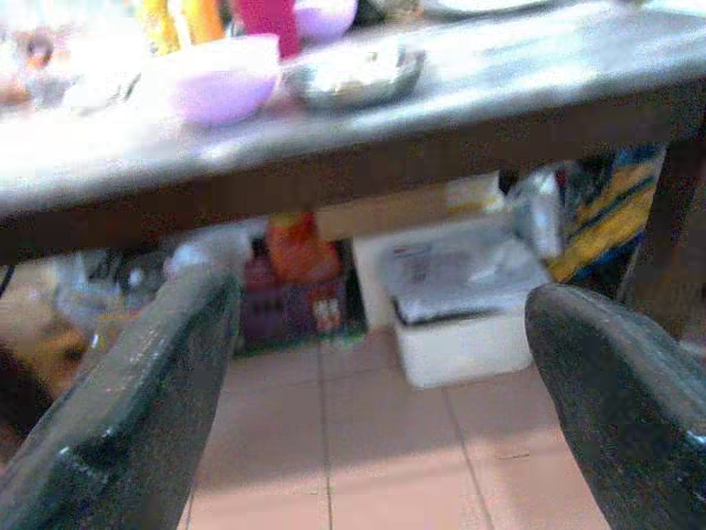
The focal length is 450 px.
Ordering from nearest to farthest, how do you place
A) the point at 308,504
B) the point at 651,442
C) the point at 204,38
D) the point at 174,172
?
the point at 651,442 → the point at 174,172 → the point at 204,38 → the point at 308,504

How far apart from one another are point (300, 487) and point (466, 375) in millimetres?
434

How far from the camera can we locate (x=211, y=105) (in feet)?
1.484

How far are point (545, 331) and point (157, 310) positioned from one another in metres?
0.076

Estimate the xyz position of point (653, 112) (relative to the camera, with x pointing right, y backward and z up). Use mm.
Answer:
(308, -469, 158)

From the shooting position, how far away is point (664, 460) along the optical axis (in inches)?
2.40

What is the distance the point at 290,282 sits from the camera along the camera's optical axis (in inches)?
43.57

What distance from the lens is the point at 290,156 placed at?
17.21 inches

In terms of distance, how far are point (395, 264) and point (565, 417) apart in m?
0.911

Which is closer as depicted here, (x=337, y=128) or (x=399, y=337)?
(x=337, y=128)

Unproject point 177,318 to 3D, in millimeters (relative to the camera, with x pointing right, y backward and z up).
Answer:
(-30, -73, -9)

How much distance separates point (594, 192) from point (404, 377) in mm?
586

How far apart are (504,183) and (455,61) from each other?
0.588 m

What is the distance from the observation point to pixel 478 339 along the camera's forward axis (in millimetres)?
956

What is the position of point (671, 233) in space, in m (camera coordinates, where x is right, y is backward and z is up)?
(0.420, -0.603, 0.039)

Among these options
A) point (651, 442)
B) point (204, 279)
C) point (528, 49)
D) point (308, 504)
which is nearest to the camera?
point (651, 442)

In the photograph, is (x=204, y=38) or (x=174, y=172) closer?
(x=174, y=172)

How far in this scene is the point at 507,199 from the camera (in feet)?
3.478

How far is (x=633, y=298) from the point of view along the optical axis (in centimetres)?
70.7

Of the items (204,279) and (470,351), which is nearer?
(204,279)

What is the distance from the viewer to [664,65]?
43.2cm

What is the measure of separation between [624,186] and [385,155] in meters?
0.621

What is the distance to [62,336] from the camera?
100.8 centimetres
